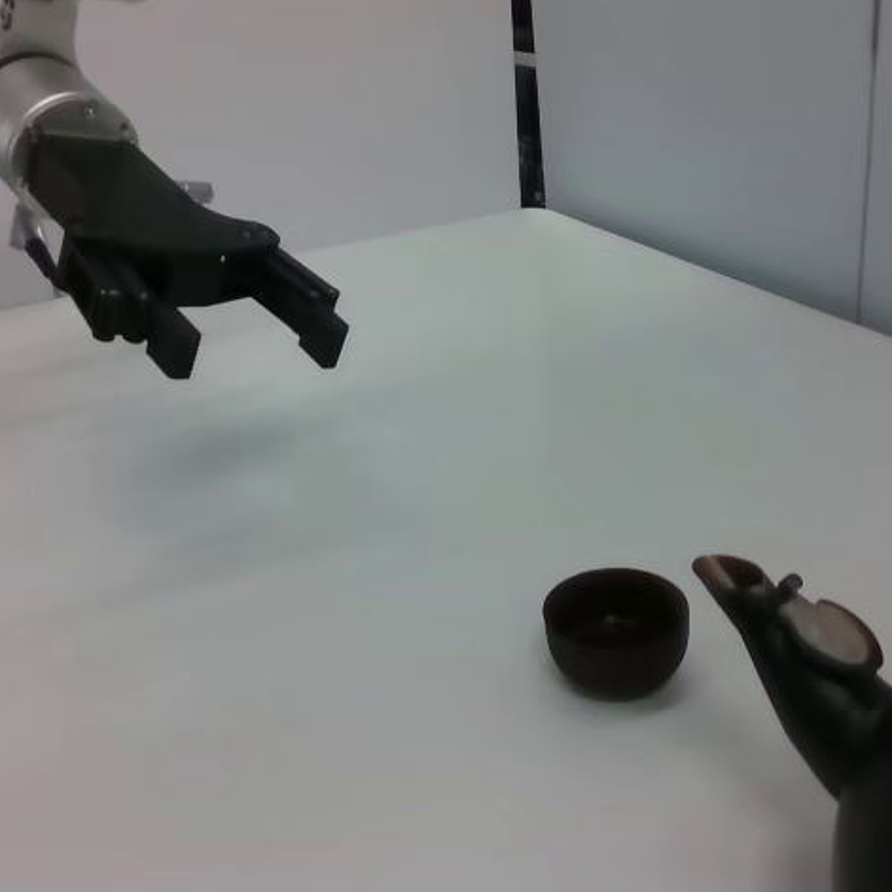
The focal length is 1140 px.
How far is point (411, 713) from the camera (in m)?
0.404
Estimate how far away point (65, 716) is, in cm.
41.4
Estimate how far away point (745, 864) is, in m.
0.334
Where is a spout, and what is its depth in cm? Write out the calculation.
Pixel: (815, 656)
Edges: (763, 681), (862, 624)
Apparent size = √((862 - 763)² + (681 - 624)²) = 114 px
Physical size ≈ 3.0 cm
Distance = focal length · physical size / apparent size = 1140 · 3.0 / 114 = 30.0 cm
